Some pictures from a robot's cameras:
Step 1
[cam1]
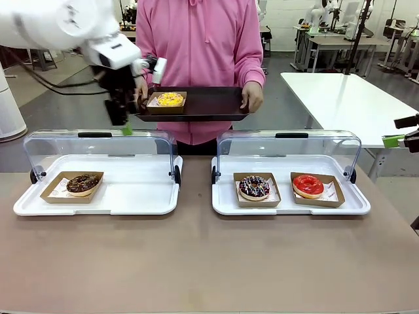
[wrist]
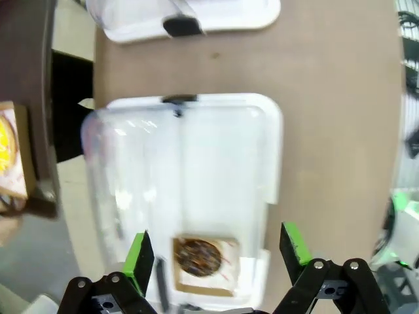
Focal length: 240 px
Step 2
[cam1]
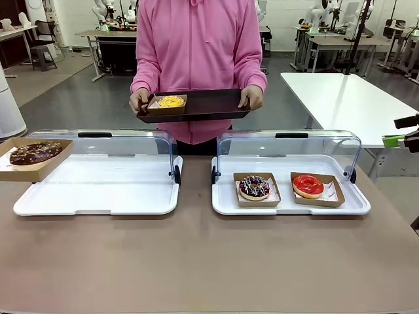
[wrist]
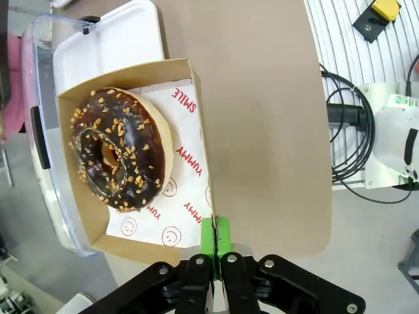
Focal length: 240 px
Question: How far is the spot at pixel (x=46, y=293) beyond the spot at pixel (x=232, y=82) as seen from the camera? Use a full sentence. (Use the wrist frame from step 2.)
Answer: Taking the spot at pixel (x=232, y=82) as the reference, the spot at pixel (x=46, y=293) is farther away by 250.5 centimeters.

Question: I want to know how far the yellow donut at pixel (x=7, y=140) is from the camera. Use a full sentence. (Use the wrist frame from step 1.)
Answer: The picture puts the yellow donut at pixel (x=7, y=140) at a depth of 24.0 centimeters.

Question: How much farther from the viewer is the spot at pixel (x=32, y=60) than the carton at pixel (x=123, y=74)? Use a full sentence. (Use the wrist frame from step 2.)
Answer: The distance from the camera to the spot at pixel (x=32, y=60) minus the distance to the carton at pixel (x=123, y=74) comes out to 12.2 centimeters.

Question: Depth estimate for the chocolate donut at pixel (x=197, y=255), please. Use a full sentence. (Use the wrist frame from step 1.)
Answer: By my estimate, the chocolate donut at pixel (x=197, y=255) is 42.2 centimeters from the camera.

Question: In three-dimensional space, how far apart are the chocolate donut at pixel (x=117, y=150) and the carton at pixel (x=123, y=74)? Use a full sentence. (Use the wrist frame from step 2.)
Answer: The chocolate donut at pixel (x=117, y=150) and the carton at pixel (x=123, y=74) sit about 5.2 centimeters from each other.

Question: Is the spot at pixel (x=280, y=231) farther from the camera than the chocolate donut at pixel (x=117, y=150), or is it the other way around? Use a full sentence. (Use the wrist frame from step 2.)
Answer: For the spot at pixel (x=280, y=231) versus the chocolate donut at pixel (x=117, y=150), the deeper object is the spot at pixel (x=280, y=231).

